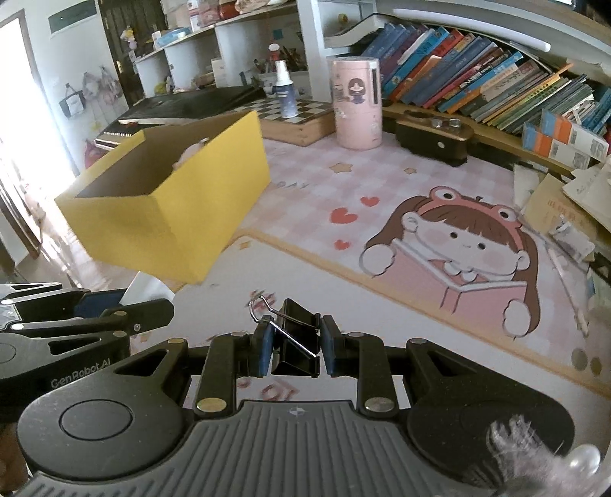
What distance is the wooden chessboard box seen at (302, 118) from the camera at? 49.9 cm or so.
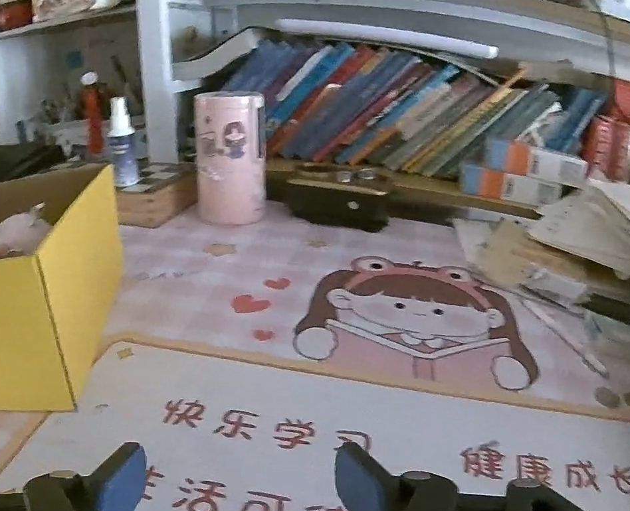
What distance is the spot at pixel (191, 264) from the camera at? 50.9 cm or so.
